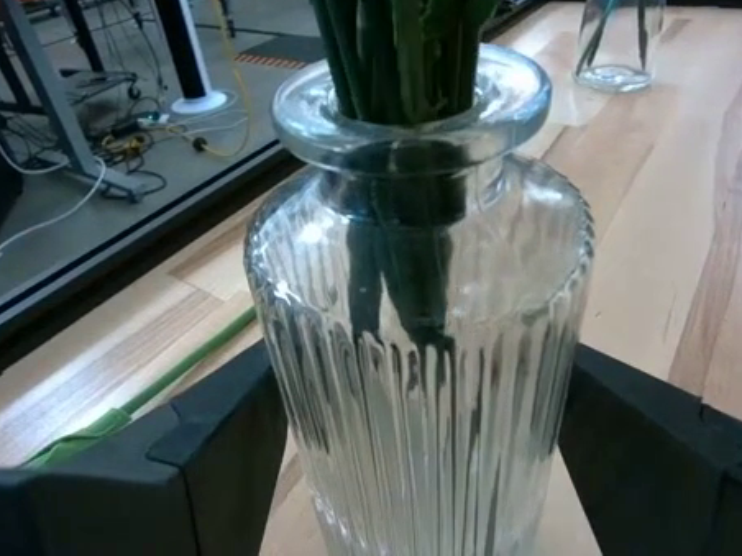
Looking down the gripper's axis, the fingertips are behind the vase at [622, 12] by 32.4 centimeters.
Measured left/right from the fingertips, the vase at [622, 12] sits 17.1 centimeters right.
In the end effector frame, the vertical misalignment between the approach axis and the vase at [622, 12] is 9.7 centimeters up.
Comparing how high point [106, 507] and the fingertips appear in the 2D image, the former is lower.
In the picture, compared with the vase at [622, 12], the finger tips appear lower.
